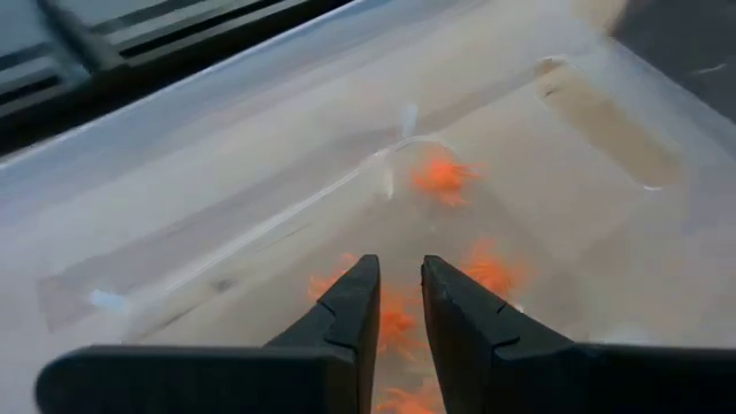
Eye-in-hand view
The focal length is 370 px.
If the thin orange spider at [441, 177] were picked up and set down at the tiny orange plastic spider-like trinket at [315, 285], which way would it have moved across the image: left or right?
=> left
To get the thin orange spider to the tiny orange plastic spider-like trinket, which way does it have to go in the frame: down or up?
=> down
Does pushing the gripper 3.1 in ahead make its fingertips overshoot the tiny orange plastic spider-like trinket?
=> yes
